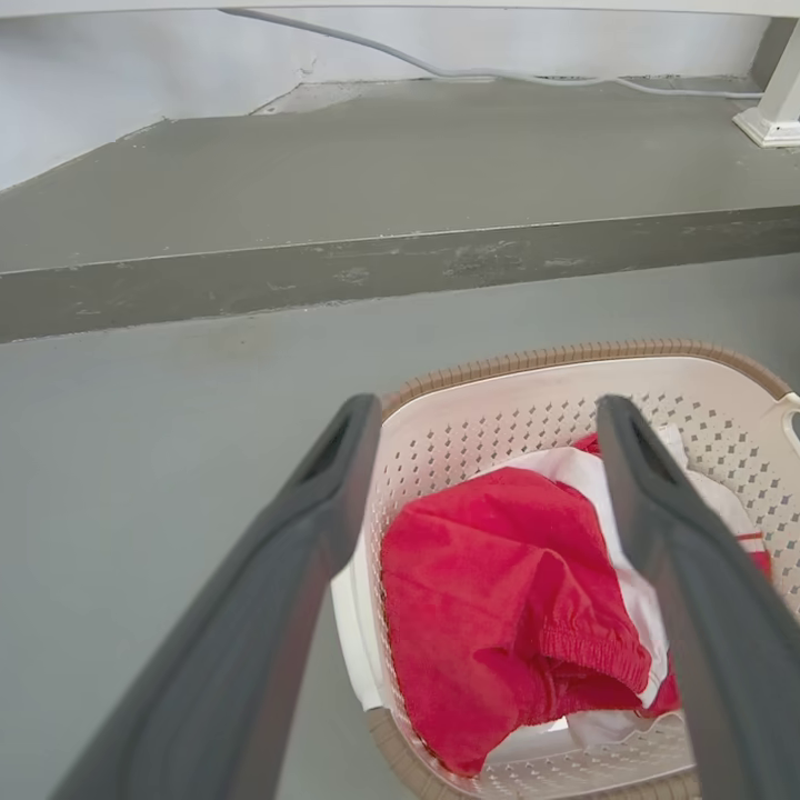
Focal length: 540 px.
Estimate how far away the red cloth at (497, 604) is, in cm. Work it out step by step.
True size ≈ 14.2 cm
Opposite edges: (453, 487), (542, 723)
Size in the image = √((542 − 453)² + (723 − 487)²) = 252 px
Distance from the camera = focal length × true size ÷ size in the image = 540 × 14.2 ÷ 252 = 30.4 cm
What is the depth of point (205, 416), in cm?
44.9
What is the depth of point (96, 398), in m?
0.449
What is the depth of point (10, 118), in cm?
46.6
